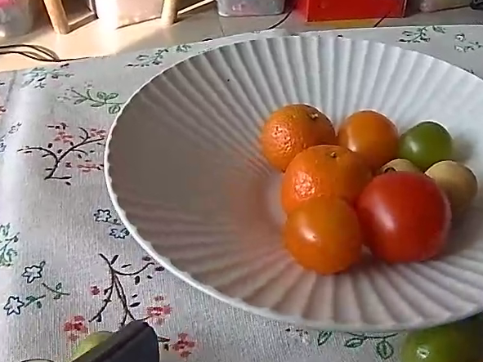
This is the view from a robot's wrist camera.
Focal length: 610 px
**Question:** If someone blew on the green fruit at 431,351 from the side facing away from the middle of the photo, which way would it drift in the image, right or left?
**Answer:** left

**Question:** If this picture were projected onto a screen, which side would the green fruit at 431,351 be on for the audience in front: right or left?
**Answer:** right

